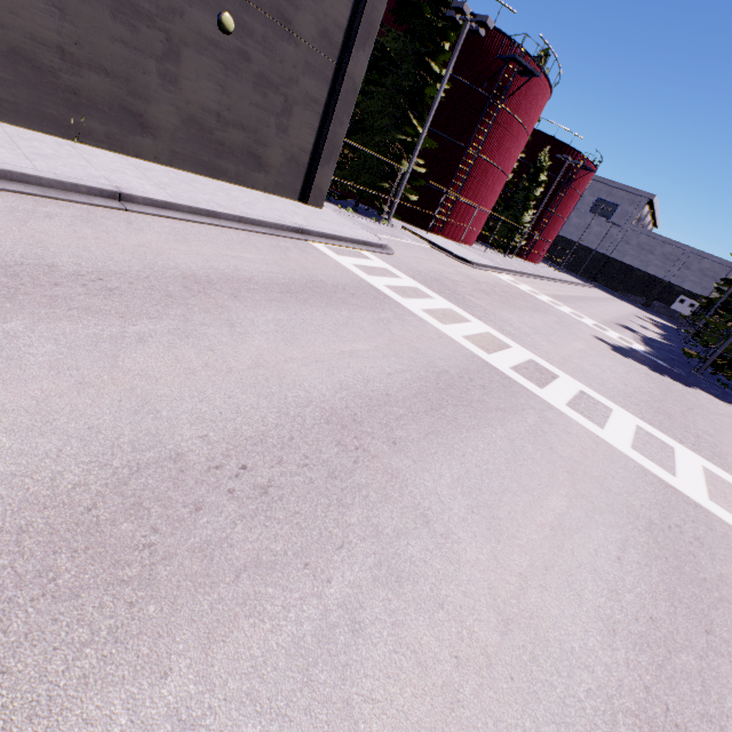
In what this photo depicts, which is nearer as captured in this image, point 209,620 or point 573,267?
point 209,620

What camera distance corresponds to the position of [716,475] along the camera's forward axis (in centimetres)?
786

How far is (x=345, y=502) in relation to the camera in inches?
136

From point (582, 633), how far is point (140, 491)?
12.9 feet

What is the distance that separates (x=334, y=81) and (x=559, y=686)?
1721 centimetres

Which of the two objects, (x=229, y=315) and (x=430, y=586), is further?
(x=229, y=315)

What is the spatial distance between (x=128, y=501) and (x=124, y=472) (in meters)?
0.28

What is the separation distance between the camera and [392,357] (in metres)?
6.60

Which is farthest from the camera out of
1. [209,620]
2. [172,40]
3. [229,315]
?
[172,40]

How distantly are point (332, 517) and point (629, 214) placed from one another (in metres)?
80.4

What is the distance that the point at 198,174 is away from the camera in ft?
40.2

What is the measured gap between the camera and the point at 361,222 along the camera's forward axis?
1895cm

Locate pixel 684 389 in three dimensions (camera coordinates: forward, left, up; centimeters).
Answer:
(1476, -1284, -95)

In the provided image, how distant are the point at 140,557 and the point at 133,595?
0.24 metres

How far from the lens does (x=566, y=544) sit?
413 centimetres

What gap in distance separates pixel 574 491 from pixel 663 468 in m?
3.42

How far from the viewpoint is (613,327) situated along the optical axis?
23.2 meters

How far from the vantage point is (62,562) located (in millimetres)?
2234

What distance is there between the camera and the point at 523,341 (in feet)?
37.0

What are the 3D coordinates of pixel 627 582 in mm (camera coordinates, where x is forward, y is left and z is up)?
(3990, -2849, -2363)

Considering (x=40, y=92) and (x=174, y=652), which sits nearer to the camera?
(x=174, y=652)

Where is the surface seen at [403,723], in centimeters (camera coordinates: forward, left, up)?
(221, -22, -216)

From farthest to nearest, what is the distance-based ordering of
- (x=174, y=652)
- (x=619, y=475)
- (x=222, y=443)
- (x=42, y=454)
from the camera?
1. (x=619, y=475)
2. (x=222, y=443)
3. (x=42, y=454)
4. (x=174, y=652)
